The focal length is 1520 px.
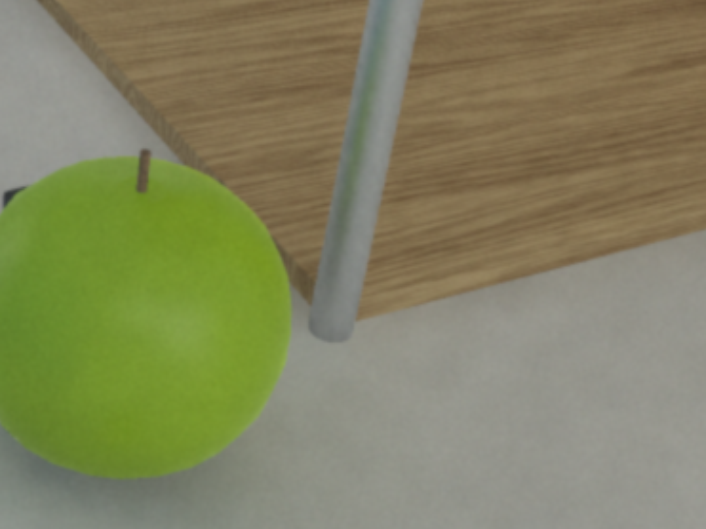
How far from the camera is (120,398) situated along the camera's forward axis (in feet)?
1.067

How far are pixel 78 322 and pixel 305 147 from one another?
0.180m

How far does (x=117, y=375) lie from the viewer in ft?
1.060

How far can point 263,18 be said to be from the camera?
1.836 ft

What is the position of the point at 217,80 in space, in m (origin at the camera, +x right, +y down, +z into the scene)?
(-0.046, -0.063, 0.515)

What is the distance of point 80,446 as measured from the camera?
1.095 ft

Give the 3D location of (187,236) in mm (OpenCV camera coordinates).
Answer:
(-36, -6, 332)

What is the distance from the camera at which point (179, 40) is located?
1.753ft

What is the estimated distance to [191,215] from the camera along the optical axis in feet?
1.106

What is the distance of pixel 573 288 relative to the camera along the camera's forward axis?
1.524ft

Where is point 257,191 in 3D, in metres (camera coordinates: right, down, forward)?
(-0.029, -0.022, 0.464)

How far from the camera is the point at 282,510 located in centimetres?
36.7

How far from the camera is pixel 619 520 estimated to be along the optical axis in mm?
384
